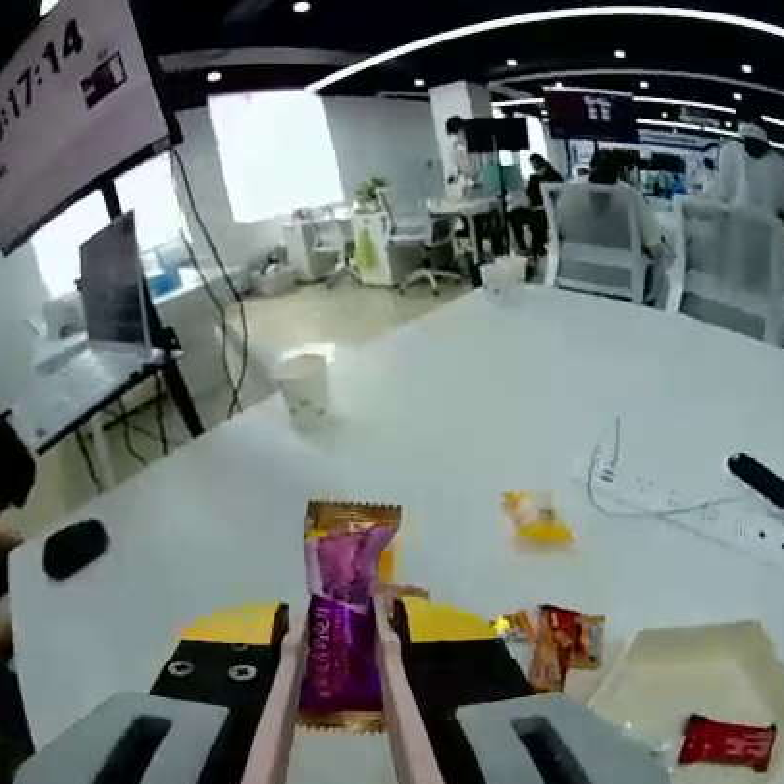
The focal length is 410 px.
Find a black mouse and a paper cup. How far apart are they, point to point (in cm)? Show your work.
Black mouse: at (79, 542), depth ≈ 40.4 cm
Paper cup: at (303, 378), depth ≈ 51.6 cm
Difference in the image plane ≈ 33.7 cm
Depth difference = 51.6 − 40.4 = 11.2 cm
Straight-line distance = √(difference in the image plane² + depth difference²) = √(33.7² + 11.2²) = 35.5 cm
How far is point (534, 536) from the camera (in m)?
0.314
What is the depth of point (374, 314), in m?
3.253
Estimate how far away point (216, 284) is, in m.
2.110
